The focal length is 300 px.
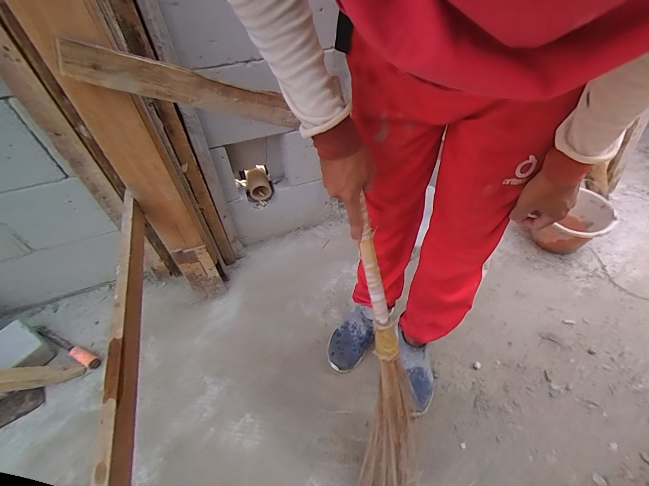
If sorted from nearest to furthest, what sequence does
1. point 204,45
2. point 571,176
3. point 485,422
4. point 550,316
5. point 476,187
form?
point 571,176
point 476,187
point 204,45
point 485,422
point 550,316

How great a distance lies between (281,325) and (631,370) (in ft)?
3.246

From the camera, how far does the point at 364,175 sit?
0.449 m

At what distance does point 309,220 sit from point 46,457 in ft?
3.128

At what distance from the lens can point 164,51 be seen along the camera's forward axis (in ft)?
1.997

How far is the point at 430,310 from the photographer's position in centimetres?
73.2

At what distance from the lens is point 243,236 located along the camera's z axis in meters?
1.090

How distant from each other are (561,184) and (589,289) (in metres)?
0.817

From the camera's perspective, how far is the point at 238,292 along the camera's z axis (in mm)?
1032

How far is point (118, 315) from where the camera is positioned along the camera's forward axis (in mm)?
502

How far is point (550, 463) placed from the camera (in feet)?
2.315

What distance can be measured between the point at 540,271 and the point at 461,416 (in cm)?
60.1

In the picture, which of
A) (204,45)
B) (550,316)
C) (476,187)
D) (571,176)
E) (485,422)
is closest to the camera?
(571,176)

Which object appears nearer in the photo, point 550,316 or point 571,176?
point 571,176

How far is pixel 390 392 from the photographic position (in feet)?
1.934

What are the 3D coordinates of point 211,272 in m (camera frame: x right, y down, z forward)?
(-0.344, 0.091, 0.924)

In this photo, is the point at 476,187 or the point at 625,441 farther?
the point at 625,441

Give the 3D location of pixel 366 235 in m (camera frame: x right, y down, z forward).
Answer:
(0.070, -0.013, 0.507)

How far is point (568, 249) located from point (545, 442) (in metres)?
0.656

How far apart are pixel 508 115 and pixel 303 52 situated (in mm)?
286

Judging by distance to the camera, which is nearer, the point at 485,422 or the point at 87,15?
the point at 87,15

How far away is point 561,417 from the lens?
77.1cm

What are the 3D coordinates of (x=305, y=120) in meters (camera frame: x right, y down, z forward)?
(-0.026, -0.169, 0.421)
